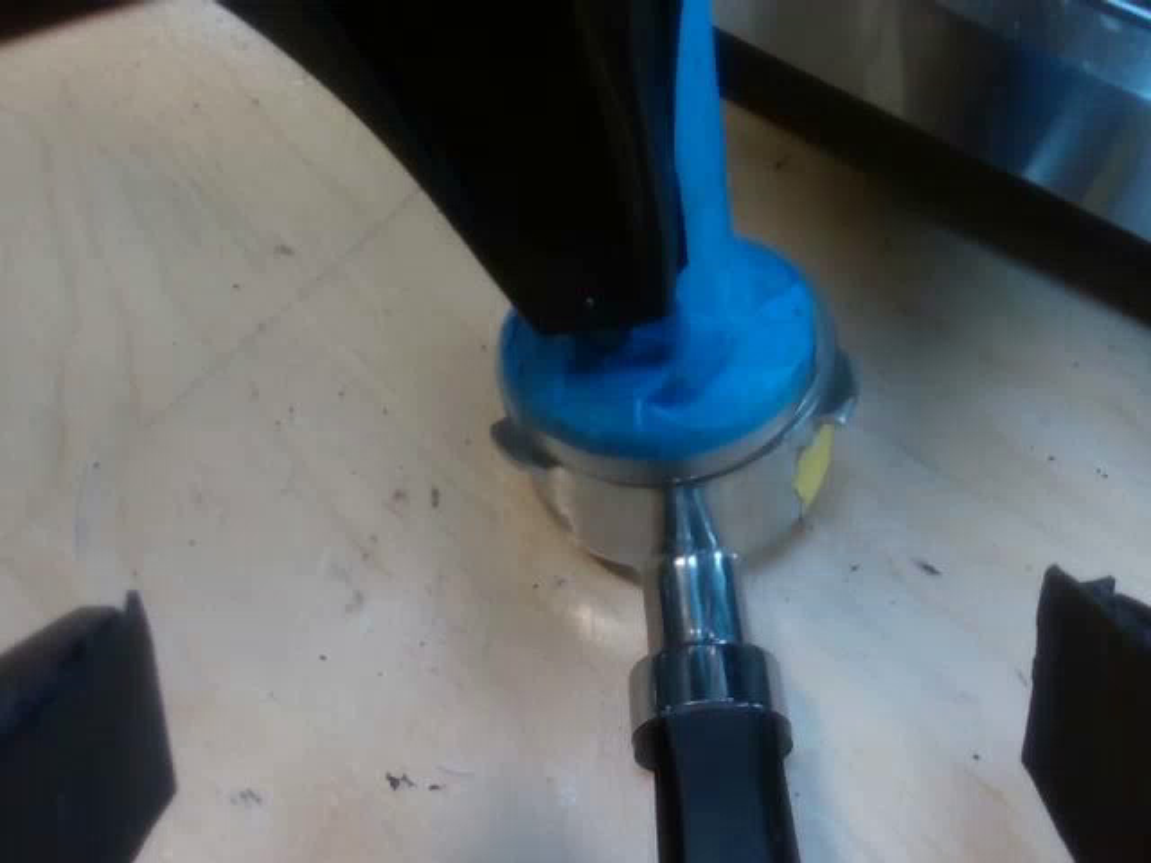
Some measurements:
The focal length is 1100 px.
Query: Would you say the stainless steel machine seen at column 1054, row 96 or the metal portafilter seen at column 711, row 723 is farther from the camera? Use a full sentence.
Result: As for the stainless steel machine seen at column 1054, row 96 and the metal portafilter seen at column 711, row 723, the farther away is the stainless steel machine.
